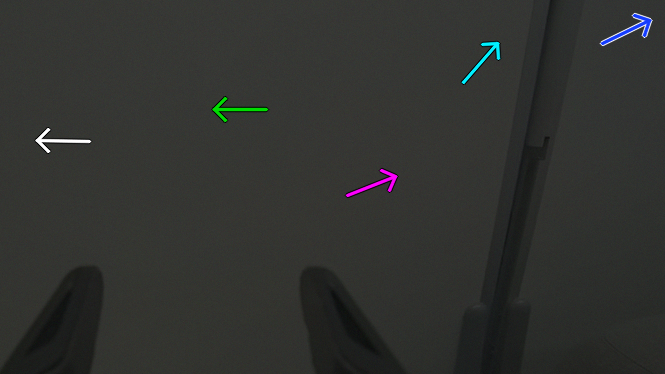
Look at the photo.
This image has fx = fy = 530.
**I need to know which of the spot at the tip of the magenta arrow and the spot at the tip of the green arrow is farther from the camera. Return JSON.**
{"answer": "spot at the tip of the magenta arrow"}

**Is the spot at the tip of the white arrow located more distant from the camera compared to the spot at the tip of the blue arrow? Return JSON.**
{"answer": false}

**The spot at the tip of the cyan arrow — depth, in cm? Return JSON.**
{"answer_cm": 78.5}

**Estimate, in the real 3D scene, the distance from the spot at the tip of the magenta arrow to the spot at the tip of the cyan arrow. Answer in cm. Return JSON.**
{"answer_cm": 22.1}

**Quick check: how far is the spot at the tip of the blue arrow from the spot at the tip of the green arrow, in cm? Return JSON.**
{"answer_cm": 64.7}

